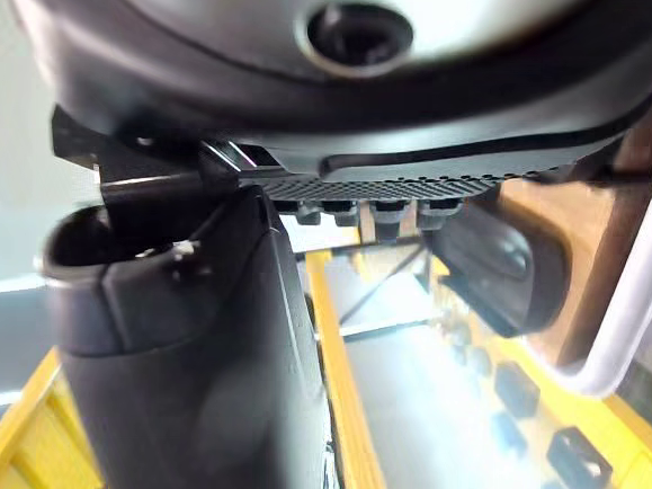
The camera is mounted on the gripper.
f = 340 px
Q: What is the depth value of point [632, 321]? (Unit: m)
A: The camera is 0.283 m from point [632, 321].
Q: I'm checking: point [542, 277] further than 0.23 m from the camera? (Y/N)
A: Y.
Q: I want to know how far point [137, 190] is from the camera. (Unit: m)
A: I'd say 0.063 m.
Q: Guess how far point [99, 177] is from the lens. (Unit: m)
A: Its depth is about 0.065 m.
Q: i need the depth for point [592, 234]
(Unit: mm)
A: 291 mm.
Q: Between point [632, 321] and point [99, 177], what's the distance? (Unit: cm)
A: I get 38.5 cm.
